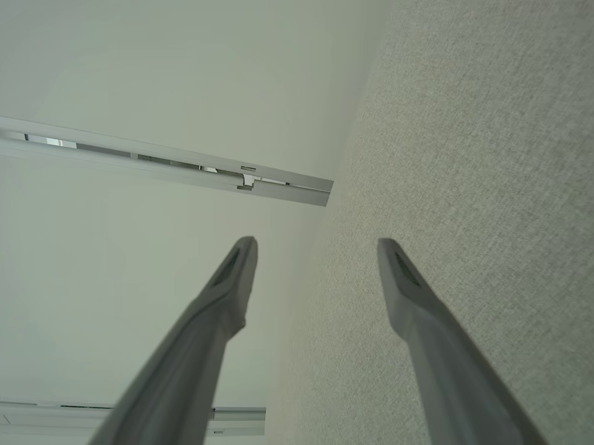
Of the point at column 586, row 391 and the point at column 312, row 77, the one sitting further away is the point at column 312, row 77.
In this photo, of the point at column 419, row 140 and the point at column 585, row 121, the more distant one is the point at column 419, row 140.
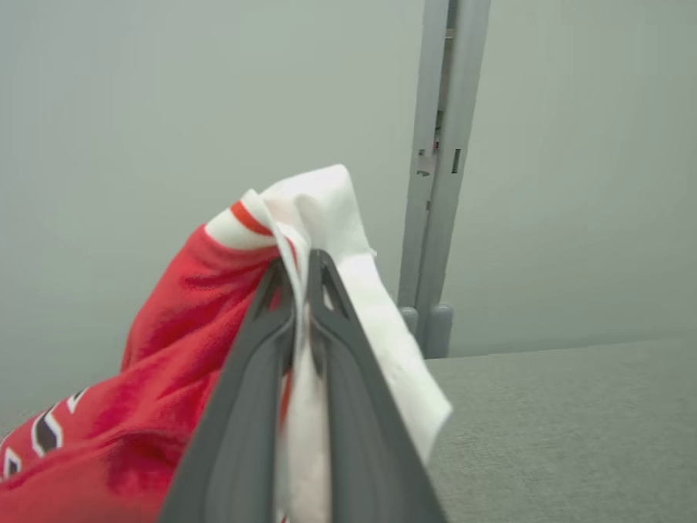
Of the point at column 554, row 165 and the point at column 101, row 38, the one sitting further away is the point at column 554, row 165.
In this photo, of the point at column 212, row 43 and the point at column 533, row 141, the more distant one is the point at column 533, row 141.
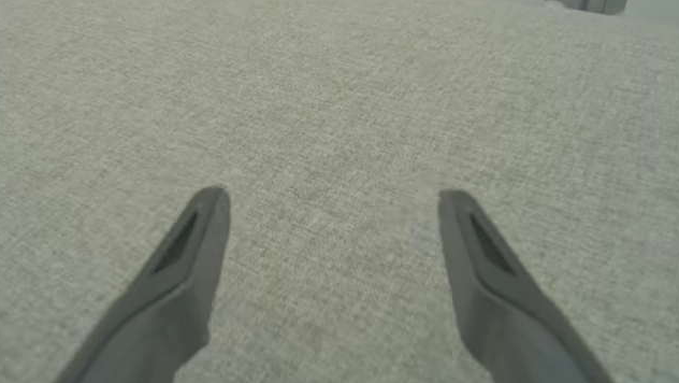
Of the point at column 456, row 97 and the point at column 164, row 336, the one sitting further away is the point at column 456, row 97.
